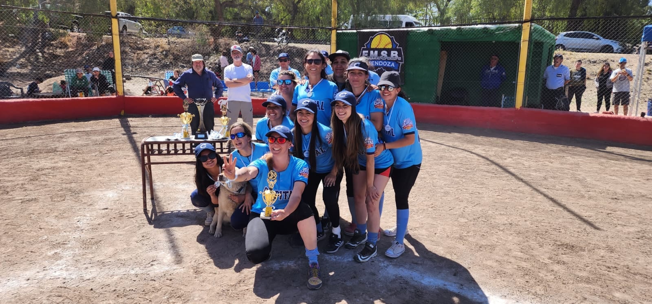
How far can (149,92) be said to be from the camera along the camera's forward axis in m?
14.7

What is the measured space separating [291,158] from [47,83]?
51.7 feet

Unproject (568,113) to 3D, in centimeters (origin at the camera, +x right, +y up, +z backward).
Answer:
(515, 81, -935)

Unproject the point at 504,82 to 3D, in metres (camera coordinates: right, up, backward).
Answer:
(4.90, 1.91, -12.05)

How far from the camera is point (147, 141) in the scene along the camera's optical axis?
4.90m

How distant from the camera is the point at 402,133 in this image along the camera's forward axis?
3.89 m

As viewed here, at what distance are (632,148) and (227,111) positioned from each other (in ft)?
25.2

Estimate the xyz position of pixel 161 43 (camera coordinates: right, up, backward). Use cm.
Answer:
(-833, 551, -2227)

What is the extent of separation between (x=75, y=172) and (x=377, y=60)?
833cm

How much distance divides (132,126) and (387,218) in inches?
281

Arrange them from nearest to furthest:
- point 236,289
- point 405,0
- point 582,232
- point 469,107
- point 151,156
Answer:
1. point 236,289
2. point 582,232
3. point 151,156
4. point 469,107
5. point 405,0

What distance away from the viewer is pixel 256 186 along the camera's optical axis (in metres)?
4.27

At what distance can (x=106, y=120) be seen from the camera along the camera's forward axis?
10.5 m

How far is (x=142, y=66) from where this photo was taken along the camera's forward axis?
71.6 feet

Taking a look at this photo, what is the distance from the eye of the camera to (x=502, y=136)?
9.60 m

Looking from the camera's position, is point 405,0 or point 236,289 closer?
point 236,289

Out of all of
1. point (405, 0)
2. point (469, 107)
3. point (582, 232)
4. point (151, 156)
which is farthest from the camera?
point (405, 0)

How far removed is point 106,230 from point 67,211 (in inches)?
31.2

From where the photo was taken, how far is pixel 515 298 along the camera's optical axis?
339 centimetres

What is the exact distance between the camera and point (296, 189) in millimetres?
3541

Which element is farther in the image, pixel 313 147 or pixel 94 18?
pixel 94 18

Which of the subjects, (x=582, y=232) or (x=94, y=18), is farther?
(x=94, y=18)

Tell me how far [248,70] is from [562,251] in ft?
17.6
